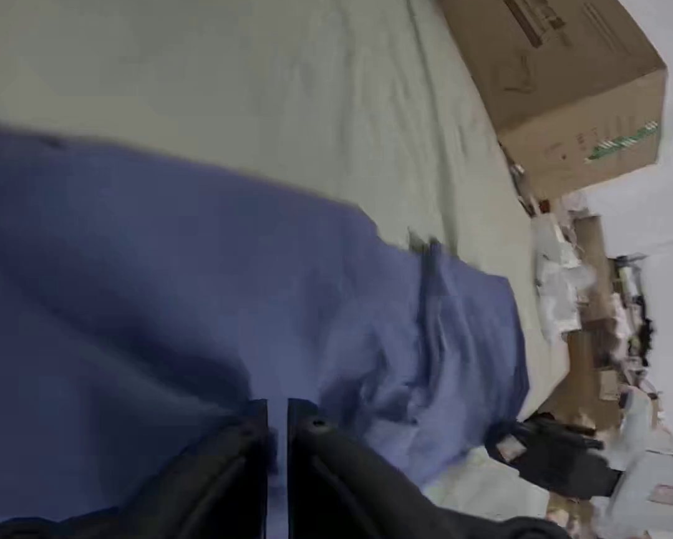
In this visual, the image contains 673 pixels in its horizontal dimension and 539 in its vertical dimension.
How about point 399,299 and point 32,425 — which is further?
point 399,299

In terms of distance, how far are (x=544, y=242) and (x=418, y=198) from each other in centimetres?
69.7

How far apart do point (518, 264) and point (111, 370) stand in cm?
62.4

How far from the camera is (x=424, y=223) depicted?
288 millimetres

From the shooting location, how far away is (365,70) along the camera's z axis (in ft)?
0.892

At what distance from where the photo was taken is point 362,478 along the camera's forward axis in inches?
2.71

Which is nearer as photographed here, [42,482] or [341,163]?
[42,482]

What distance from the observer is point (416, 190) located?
0.288 metres

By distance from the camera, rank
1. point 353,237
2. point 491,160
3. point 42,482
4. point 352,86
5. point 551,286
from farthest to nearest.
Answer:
point 551,286 → point 491,160 → point 352,86 → point 353,237 → point 42,482

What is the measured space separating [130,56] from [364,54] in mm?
223

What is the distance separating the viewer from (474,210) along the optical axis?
41.2 cm

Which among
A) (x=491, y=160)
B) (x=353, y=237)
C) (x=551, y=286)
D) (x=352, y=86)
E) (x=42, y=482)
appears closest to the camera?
(x=42, y=482)

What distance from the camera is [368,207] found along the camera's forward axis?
22.6 cm

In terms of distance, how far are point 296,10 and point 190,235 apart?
206 mm

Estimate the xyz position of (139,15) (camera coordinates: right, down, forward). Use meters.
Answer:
(-0.088, -0.121, 0.120)

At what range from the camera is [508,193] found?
639 millimetres

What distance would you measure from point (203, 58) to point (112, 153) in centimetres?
7.7

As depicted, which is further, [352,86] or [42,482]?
[352,86]

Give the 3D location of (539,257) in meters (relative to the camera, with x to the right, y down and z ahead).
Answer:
(0.485, -0.023, 0.768)

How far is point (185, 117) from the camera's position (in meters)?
0.133

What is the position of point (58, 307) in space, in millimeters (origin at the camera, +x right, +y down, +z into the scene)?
(-84, 13, 85)

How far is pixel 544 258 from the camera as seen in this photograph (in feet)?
2.523

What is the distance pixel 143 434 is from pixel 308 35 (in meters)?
0.261
